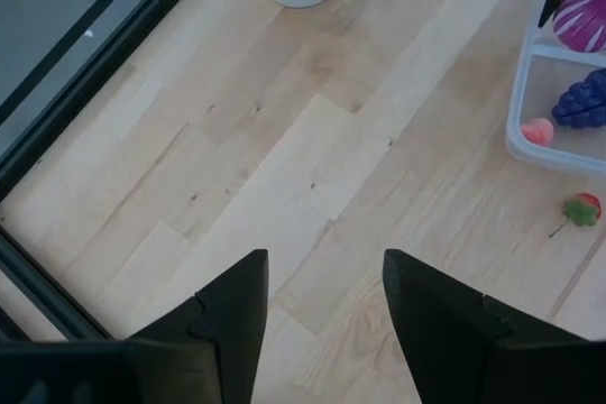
Looking at the picture, is the small pink toy fruit located at column 538, row 130 down or up from the strawberry located at column 580, row 207? Just say which.
up
I need the small pink toy fruit located at column 538, row 130 lined up with the gripper without moving the gripper. Should I move it left or right, as it appears in the image?
left
If the strawberry located at column 580, row 207 stays put, must the gripper move to the right to align with it?
Yes.
